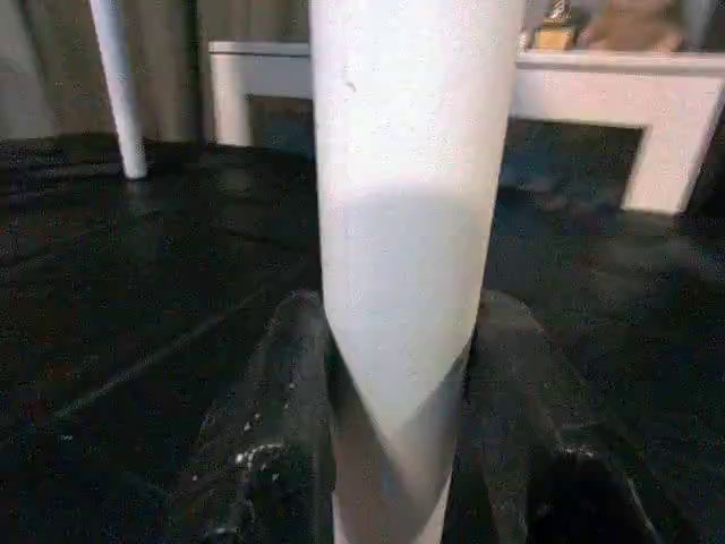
what depth is the leg at (412, 228) at
=> 7.9cm
How far off is the surface at (451, 147) from whoever took this picture?
=> 7.4cm
In terms of distance from the camera, does the surface at (221, 382) exceed the surface at (380, 405)? Return a boolean.
=> True
From the viewpoint of this shot, is the surface at (377, 349) under 6.3cm away? Return a boolean.
=> False
The surface at (403, 483) — depth?
=> 10.2cm
How far is the surface at (389, 264) from me, looking through this camera?
=> 8.2cm
How far is the surface at (221, 382) from the leg at (412, 228)?
=> 18.6cm
distance camera the surface at (418, 451)
=> 9.9cm
